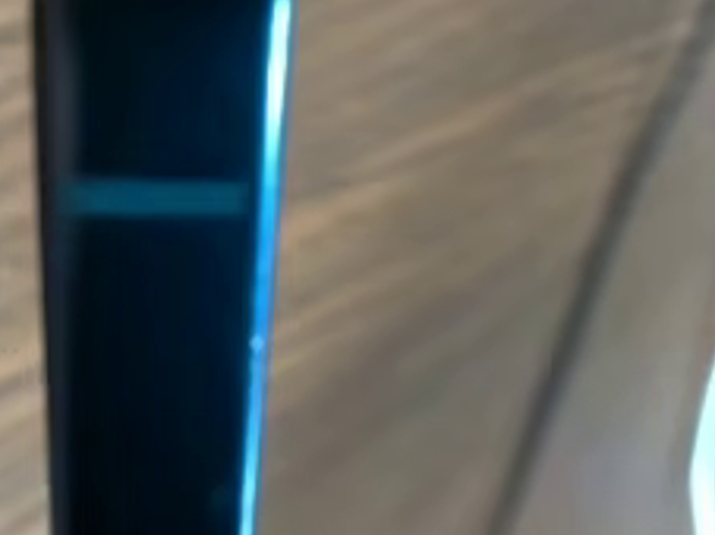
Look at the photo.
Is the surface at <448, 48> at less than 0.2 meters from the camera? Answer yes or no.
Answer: No
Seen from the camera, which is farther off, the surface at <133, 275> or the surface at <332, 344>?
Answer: The surface at <332, 344>
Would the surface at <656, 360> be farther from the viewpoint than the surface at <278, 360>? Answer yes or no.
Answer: Yes
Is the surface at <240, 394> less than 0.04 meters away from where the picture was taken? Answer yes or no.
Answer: No
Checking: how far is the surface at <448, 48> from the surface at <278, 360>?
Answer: 0.083 meters
